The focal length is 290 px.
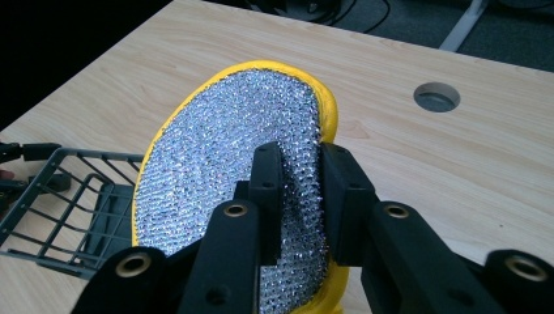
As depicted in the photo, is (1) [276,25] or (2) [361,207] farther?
(1) [276,25]

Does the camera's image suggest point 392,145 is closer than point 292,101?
No

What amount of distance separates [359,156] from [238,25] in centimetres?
33.6

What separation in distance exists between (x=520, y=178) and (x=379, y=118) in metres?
0.14

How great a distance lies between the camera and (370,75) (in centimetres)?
37.1

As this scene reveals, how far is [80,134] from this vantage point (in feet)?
1.35

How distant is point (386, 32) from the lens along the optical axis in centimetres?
139.4

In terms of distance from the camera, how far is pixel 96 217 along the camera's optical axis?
271mm

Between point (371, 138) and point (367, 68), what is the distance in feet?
0.38

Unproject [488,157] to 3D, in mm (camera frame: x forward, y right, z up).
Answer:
(279, 210, -1)

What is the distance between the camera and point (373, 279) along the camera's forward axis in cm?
7.0

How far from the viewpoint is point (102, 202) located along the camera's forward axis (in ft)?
0.94

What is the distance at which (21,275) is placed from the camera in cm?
29.9

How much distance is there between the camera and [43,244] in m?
0.24

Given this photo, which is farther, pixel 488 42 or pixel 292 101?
pixel 488 42

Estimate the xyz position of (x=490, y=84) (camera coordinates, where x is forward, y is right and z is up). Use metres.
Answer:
(0.328, 0.250, 0.084)

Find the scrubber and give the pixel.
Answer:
[229,151]

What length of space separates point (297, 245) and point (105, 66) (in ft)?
1.81
